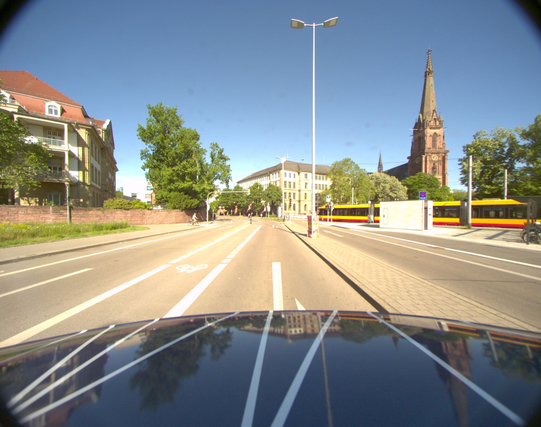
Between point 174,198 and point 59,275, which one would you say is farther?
point 174,198

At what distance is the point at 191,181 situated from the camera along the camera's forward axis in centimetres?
3278

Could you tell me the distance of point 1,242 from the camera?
9885 millimetres

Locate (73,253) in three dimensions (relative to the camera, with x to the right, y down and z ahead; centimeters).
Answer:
(-932, 176, 896)

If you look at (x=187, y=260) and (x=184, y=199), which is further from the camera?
(x=184, y=199)

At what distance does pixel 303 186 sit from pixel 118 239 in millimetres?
72537

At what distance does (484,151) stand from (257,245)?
59254 millimetres

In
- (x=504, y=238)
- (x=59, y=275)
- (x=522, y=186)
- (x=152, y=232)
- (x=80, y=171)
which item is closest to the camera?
(x=59, y=275)

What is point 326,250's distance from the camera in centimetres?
767

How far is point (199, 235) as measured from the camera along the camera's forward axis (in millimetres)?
15657

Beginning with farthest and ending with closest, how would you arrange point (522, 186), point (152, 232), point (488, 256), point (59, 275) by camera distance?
point (522, 186), point (152, 232), point (488, 256), point (59, 275)

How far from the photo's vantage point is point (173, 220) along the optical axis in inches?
1169

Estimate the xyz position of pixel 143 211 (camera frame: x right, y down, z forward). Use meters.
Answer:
(-17.26, -0.60, 25.59)

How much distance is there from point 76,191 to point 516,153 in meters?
78.0

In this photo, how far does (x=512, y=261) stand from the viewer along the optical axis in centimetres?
686

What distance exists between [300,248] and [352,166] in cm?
6540

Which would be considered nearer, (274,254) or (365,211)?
(274,254)

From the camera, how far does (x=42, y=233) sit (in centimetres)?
1175

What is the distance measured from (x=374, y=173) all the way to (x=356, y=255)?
2795 inches

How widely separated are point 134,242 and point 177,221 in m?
19.3

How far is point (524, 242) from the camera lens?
998 centimetres

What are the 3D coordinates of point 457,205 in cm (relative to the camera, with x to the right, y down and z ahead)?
(2307, -131, 2357)

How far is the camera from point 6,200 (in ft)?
91.6
